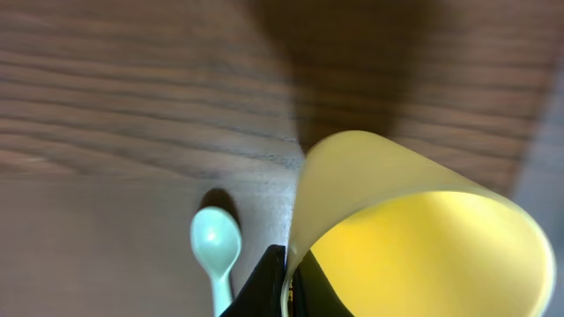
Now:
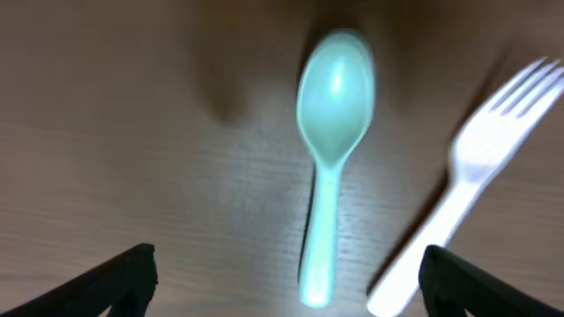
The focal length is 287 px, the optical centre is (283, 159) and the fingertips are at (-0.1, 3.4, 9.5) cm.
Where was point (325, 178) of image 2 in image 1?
[217, 285]
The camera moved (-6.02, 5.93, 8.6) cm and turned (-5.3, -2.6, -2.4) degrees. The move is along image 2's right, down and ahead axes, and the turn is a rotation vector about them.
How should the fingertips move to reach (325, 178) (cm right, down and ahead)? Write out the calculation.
Same point in image 1: (217, 285)
Lens distortion: small
Corrected for the turn = (217, 285) rotated by (5.3, 2.6, 2.4) degrees = (228, 251)
Disparity in x = 228 − 325 = -97 px
Pixels from centre = 228 − 283 = -55 px
Depth = (focal length × move right − pixels from centre × move ahead) ÷ disparity = (287 × (-6.02) − (-55) × 8.6) ÷ (-97) = (-1727.74 − (-473)) ÷ (-97) = -1254.74 ÷ (-97) = 12.9 cm
Right of the camera = (x − centre x) × depth ÷ focal length = (325 − 283) × 12.9 ÷ 287 = 1.9 cm
Down from the camera = (y − centre y) × depth ÷ focal length = (178 − 159) × 12.9 ÷ 287 = 0.9 cm
Offset = (right, down, depth) − fingertips = (1.9, 0.9, 12.9) − (-0.1, 3.4, 9.5) = (2.0, -2.5, 3.4) cm
Would closing now pinch that exact spot? no
